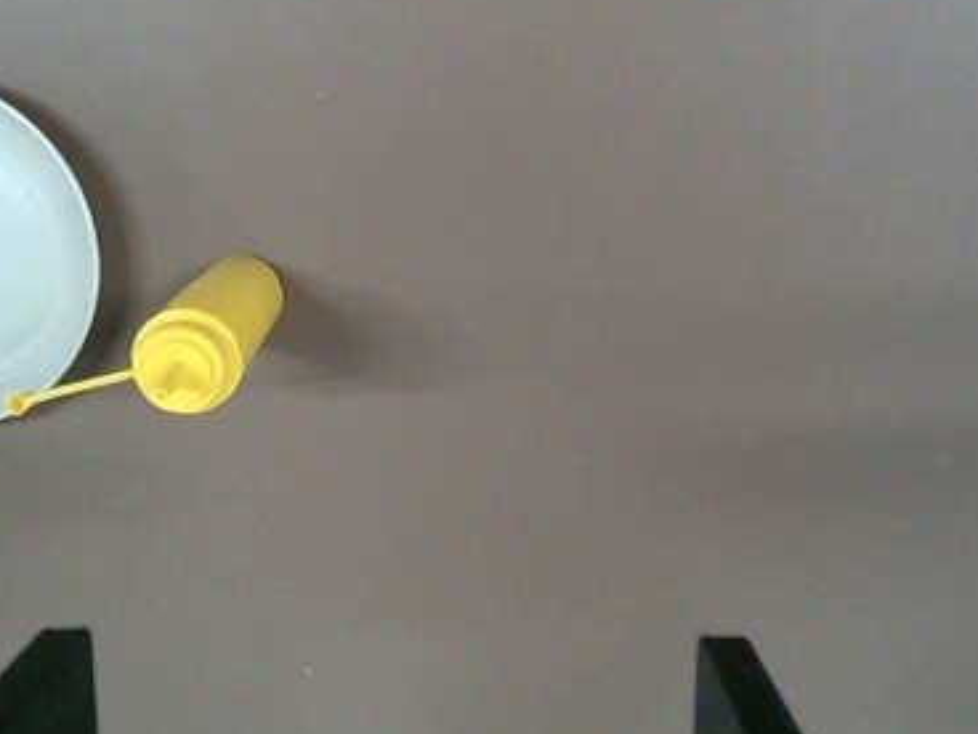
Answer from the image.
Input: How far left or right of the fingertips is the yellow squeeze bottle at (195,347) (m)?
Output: left 0.103 m
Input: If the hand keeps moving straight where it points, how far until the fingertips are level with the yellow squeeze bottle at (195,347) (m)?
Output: 0.271 m
